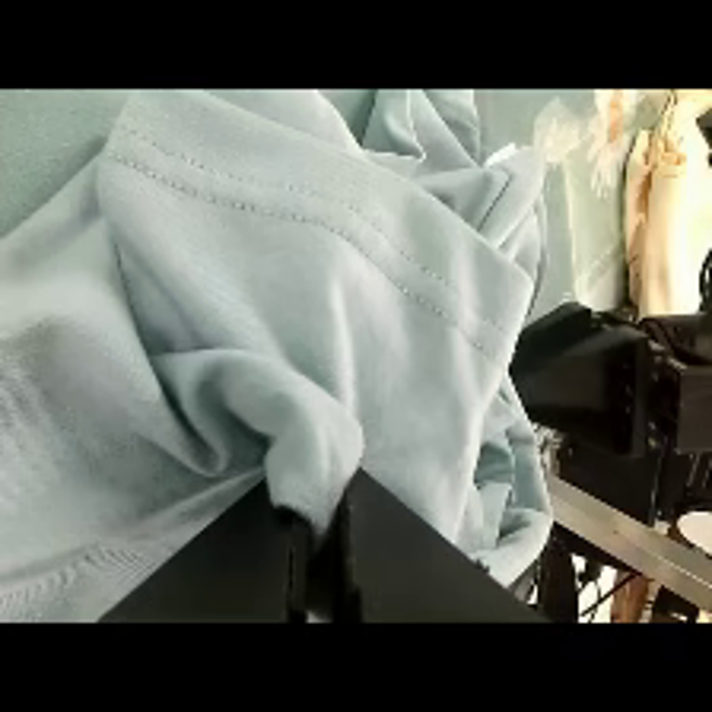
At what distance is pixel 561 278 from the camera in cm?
55.0

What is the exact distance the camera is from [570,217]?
543 mm

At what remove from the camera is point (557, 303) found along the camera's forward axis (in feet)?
1.821

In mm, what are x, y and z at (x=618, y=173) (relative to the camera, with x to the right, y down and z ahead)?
(233, -159, 622)

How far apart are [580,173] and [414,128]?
0.272 meters

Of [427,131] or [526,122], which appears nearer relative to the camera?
[427,131]

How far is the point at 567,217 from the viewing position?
538mm

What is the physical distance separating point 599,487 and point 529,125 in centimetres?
24.6

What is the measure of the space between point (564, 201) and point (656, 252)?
0.176m

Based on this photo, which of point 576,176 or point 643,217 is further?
point 643,217

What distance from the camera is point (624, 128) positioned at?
1.997 feet

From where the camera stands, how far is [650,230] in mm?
648

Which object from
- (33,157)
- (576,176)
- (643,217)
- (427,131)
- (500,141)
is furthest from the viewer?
(643,217)

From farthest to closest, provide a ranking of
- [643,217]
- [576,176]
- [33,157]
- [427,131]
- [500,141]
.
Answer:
[643,217] > [576,176] > [500,141] > [427,131] > [33,157]

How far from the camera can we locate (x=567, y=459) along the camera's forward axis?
53.7 centimetres

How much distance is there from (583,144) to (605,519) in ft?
0.851

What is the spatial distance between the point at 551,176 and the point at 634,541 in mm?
235

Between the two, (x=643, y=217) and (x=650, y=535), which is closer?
(x=650, y=535)

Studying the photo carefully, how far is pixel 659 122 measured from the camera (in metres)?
0.632

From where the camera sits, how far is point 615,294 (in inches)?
27.01

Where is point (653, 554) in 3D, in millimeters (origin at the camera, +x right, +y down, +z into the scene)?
(188, 109, 446)

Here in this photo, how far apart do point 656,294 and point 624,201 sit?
0.302 ft

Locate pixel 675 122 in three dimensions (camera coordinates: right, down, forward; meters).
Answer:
(0.277, -0.199, 0.615)
